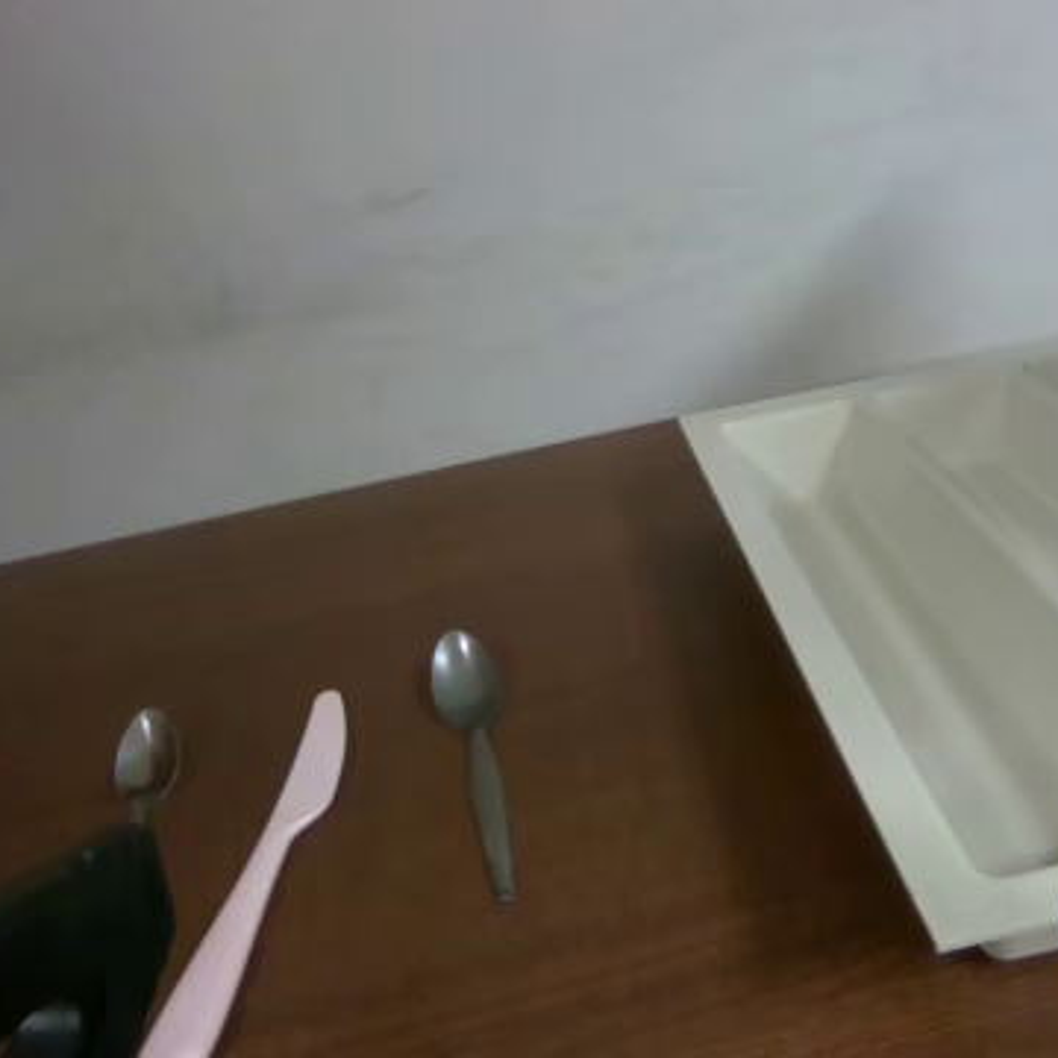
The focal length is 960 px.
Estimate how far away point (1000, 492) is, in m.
0.480
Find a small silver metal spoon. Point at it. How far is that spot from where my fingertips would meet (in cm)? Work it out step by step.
Where the fingertips would meet: pixel (616, 869), depth: about 9.5 cm
Small silver metal spoon: pixel (148, 745), depth: about 40.1 cm
Forward = object depth - fingertip depth = 40.1 - 9.5 = 30.6 cm
Right of the fingertips: about -20.1 cm
Down from the fingertips: about 5.7 cm
Total distance = sqrt(forward^2 + right^2 + down^2) = sqrt(30.6^2 + (-20.1)^2 + 5.7^2) = 37.1 cm
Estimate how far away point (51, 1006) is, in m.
0.078
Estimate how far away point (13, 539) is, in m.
0.611
